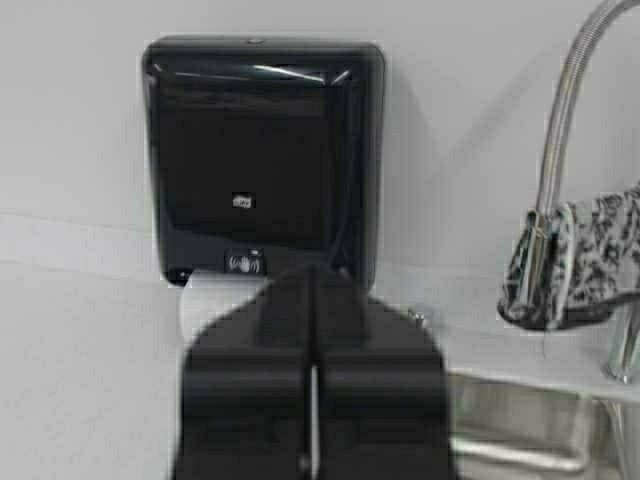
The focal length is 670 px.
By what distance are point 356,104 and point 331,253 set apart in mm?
187

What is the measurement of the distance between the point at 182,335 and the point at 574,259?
511mm

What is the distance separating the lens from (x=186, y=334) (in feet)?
2.964

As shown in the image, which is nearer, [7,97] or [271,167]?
[271,167]

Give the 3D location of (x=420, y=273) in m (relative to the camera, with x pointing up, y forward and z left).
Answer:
(-0.019, 0.987, -0.146)

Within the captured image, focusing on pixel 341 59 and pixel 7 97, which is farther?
pixel 7 97

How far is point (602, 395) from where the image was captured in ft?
2.847

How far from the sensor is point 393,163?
0.935m

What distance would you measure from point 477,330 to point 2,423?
651mm

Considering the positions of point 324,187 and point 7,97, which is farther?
point 7,97

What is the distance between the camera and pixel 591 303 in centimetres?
78.4

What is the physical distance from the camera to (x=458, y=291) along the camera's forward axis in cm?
98.0

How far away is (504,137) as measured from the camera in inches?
34.78

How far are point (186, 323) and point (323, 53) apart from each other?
1.302ft

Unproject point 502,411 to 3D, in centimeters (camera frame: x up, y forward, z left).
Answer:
(-20.6, 90.7, -24.6)

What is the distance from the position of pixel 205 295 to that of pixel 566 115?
0.502m

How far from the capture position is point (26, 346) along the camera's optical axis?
951 mm

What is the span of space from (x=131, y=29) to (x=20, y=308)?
46.7 centimetres

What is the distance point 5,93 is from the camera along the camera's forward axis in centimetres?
105.5

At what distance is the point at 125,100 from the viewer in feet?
3.292

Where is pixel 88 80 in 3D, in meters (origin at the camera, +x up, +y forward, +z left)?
(0.274, 1.006, 0.354)
